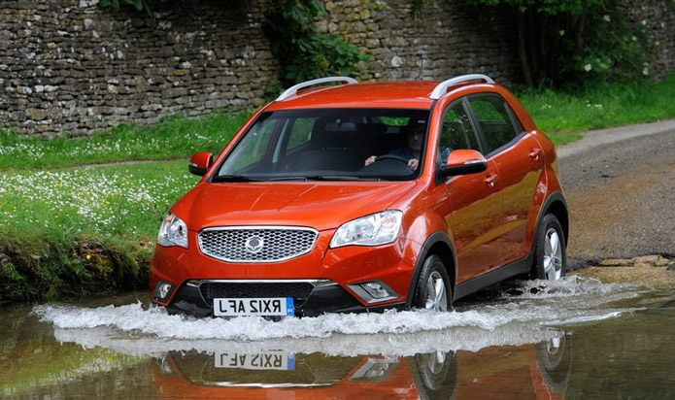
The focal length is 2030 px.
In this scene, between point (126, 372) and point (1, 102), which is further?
point (1, 102)

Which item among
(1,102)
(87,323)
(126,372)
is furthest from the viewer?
(1,102)

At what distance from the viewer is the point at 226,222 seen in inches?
483

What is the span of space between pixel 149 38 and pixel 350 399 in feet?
87.3

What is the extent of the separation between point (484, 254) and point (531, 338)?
1.92 meters

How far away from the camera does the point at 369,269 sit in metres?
11.9

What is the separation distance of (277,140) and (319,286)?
3.07 m

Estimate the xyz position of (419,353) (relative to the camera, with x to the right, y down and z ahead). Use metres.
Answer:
(0.46, 0.88, 11.53)

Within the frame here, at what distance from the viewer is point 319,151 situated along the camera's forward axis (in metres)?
14.2

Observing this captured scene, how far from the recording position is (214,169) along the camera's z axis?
1437 cm

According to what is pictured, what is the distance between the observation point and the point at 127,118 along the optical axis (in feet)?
117

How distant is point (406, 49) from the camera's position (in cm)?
4464

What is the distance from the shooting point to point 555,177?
16337 millimetres

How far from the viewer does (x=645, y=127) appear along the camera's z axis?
3964 cm

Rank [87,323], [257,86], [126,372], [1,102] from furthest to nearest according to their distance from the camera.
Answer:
[257,86] > [1,102] > [87,323] > [126,372]

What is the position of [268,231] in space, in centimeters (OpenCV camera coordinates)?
(-41, 19, 1207)

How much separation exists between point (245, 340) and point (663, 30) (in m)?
46.5

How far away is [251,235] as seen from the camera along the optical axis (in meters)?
12.1

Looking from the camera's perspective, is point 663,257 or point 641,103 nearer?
point 663,257

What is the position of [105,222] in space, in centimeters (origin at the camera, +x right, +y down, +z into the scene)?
(-217, 21, 1891)

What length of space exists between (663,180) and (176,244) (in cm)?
1400

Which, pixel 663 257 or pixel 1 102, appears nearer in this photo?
pixel 663 257

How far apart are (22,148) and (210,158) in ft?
56.1
